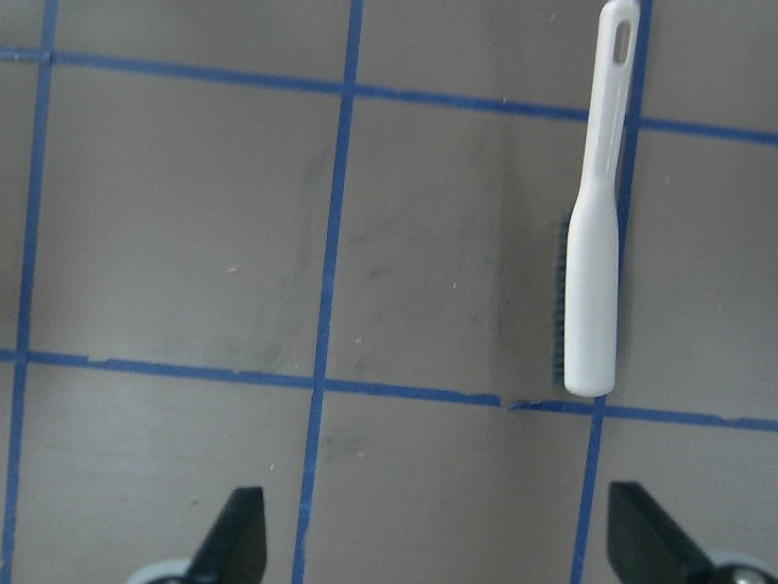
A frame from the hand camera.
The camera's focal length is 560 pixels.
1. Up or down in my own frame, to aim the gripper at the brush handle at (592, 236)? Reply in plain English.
For pointing at the brush handle at (592, 236), the required vertical shift in gripper coordinates is up.
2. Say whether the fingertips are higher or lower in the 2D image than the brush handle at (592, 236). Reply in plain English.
The fingertips are lower in the 2D image.
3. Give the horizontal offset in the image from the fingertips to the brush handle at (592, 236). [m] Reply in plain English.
The lateral shift required before the jaws line up with the brush handle at (592, 236) is 0.133 metres right.
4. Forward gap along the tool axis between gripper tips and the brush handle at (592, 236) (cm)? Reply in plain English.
The approach-axis offset between the TCP and the brush handle at (592, 236) is 26.4 centimetres.
